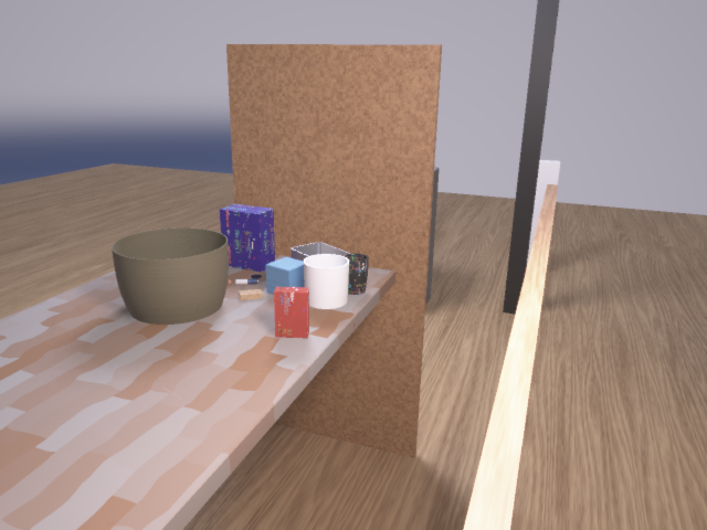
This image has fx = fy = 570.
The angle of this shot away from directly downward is 71 deg.
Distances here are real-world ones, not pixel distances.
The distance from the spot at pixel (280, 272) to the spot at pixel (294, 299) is 180 millimeters.
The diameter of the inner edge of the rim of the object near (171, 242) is 191 millimeters.
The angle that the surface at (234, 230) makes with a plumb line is 0 deg.
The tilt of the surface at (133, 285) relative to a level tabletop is 86 deg.
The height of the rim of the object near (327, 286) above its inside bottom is 75 millimeters.
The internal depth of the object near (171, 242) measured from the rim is 116 millimeters.
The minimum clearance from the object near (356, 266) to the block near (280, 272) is 65 millimeters.
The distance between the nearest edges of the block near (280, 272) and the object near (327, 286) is 16 millimeters.
